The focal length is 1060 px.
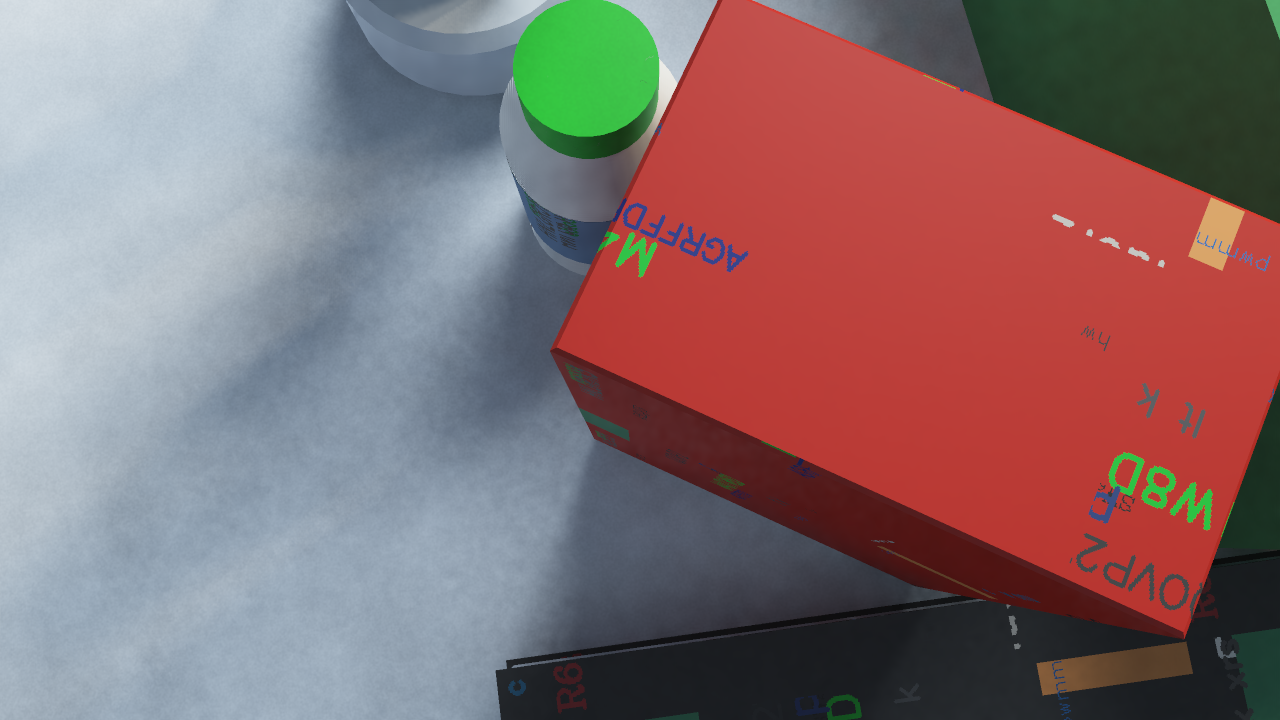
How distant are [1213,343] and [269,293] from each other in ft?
0.798

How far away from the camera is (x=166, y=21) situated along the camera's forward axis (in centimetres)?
31.9

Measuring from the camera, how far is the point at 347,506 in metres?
0.296

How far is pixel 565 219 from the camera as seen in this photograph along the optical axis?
0.253 m

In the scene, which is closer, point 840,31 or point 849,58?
point 849,58

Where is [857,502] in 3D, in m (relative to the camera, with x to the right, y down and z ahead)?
(0.033, 0.022, 0.163)

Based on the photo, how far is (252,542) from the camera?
0.294 meters

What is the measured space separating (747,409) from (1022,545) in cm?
4.2

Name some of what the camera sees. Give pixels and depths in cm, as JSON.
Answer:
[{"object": "box", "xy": [930, 329], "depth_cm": 15.3}]

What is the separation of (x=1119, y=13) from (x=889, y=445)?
0.144 metres

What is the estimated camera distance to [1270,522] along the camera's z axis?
0.746ft

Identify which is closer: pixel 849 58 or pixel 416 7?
pixel 849 58

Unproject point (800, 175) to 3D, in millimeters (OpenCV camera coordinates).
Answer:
(24, -27, 157)

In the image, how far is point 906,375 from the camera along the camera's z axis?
0.498 ft

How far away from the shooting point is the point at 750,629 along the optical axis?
0.289m

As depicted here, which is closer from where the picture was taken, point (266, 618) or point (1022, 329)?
point (1022, 329)

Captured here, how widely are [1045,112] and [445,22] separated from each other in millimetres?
161

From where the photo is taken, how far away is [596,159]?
229 mm
